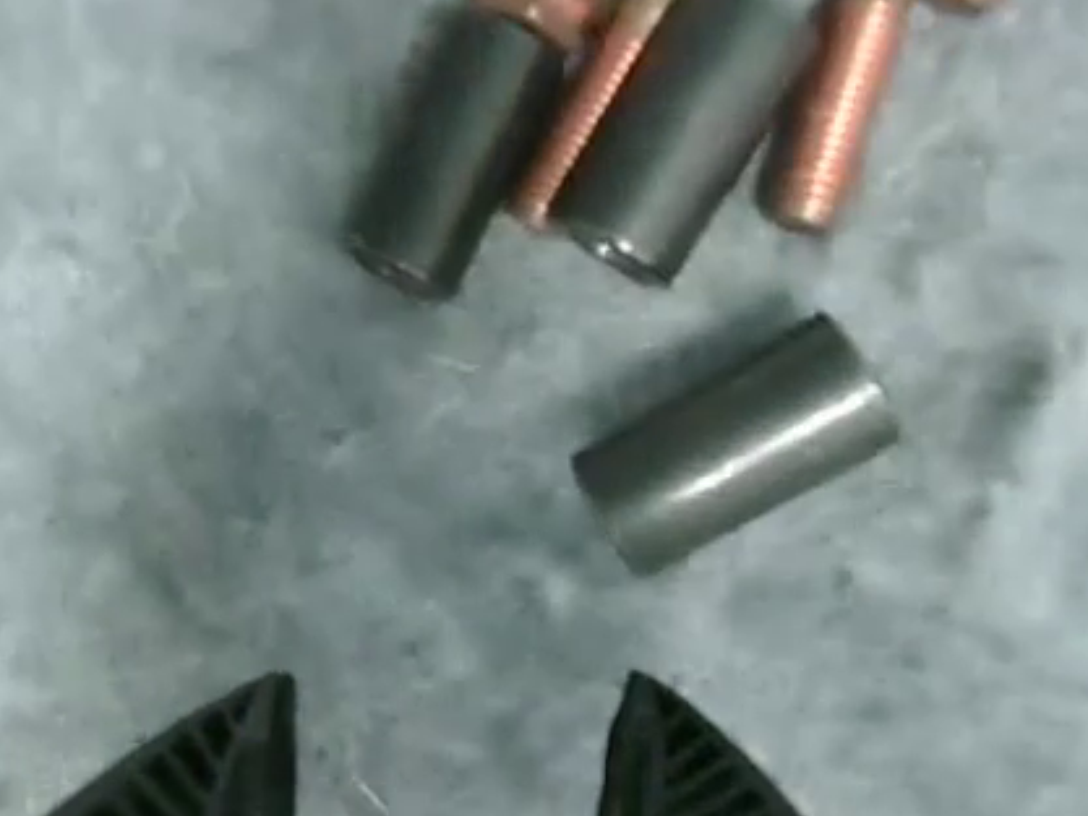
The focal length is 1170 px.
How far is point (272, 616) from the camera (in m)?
0.17
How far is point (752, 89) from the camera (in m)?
0.14
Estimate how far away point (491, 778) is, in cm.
15.3
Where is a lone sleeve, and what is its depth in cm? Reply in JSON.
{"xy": [734, 444], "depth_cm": 13.6}
